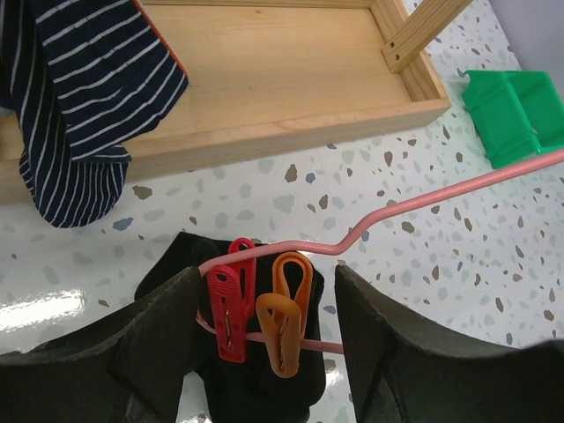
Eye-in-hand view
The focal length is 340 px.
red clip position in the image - [231, 302]
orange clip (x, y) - [284, 320]
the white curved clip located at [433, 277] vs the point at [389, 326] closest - No white curved clip in view.
